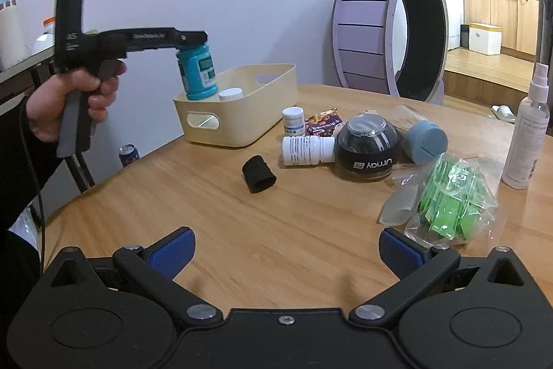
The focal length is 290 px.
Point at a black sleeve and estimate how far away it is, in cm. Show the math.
Location: (258, 174)
Edge pixels: (245, 182), (268, 167)
Size in pixels = √((268 - 245)² + (182 - 167)²) = 27 px
True size ≈ 3.0 cm
Distance from the camera = focal length · true size / size in pixels = 290 · 3.0 / 27 = 32.2 cm
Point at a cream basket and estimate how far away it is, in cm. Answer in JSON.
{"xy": [240, 121], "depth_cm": 35.8}
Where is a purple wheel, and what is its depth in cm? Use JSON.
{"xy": [389, 29], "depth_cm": 96.1}
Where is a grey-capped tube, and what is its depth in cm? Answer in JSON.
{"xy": [425, 140], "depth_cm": 27.8}
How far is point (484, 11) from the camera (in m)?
2.31
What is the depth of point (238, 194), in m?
0.30
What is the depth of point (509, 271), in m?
0.06
